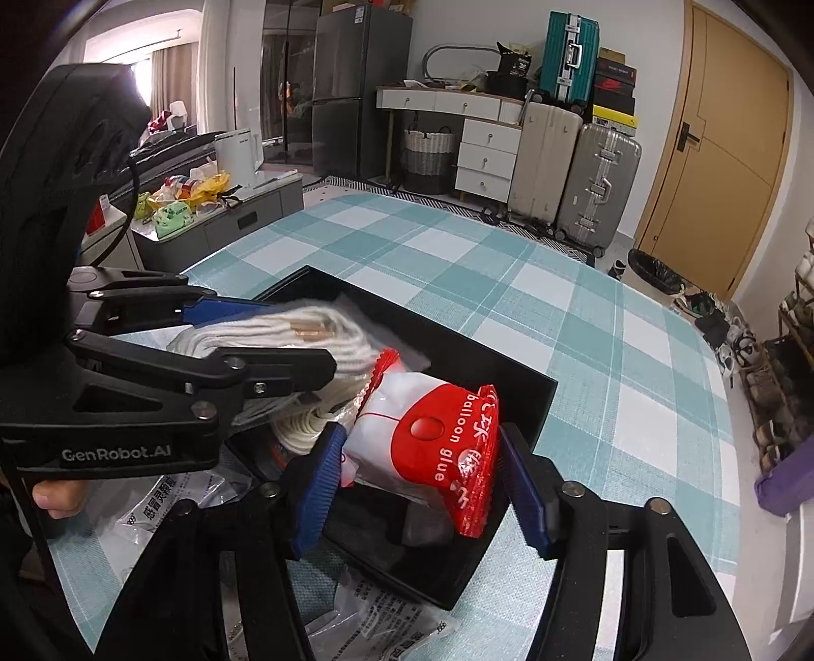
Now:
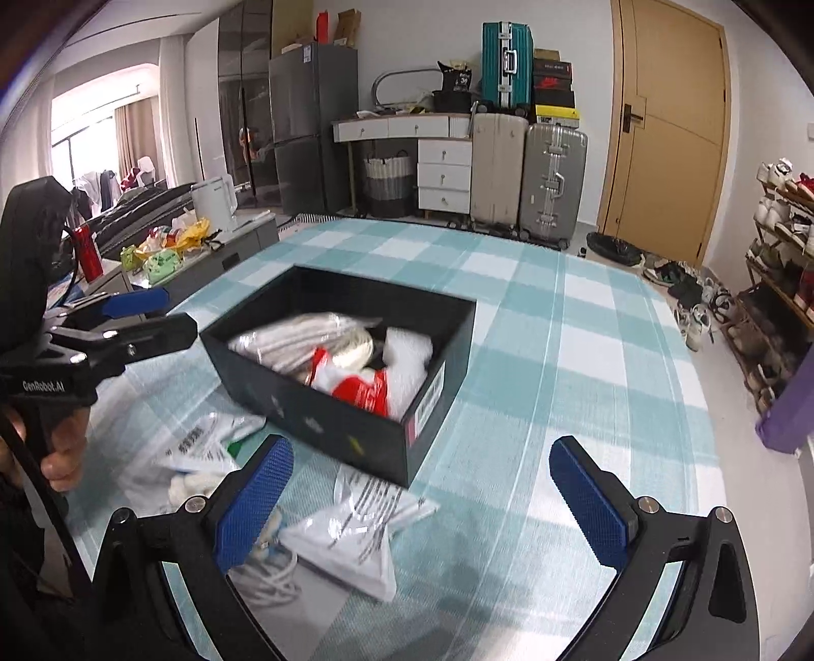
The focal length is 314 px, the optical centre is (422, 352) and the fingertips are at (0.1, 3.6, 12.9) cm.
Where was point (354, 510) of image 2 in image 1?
[361, 627]
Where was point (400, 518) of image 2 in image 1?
[415, 644]
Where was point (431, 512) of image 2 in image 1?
[446, 635]
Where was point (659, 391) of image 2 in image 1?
[703, 480]
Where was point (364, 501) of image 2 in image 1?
[373, 617]
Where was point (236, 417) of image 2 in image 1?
[213, 478]
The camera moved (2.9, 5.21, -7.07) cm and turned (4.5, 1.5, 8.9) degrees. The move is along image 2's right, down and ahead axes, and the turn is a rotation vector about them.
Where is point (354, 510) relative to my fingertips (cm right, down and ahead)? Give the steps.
Match in image 1: (361, 627)
Lens distortion: too large to triangulate
Depth ≈ 16.6 cm
Right of the camera ≈ -4.0 cm
Down from the camera ≈ 9.4 cm
Offset = (right, down, depth) − fingertips = (-4.0, 9.4, 16.6) − (0.1, 3.6, 12.9) = (-4.1, 5.8, 3.7) cm
Is that point where the fingertips would close? no
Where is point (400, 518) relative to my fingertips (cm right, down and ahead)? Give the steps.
Match in image 1: (415, 644)
Lens distortion: too large to triangulate
Depth ≈ 16.1 cm
Right of the camera ≈ -1.2 cm
Down from the camera ≈ 9.5 cm
Offset = (right, down, depth) − fingertips = (-1.2, 9.5, 16.1) − (0.1, 3.6, 12.9) = (-1.3, 5.9, 3.2) cm
Is that point where the fingertips would close? no
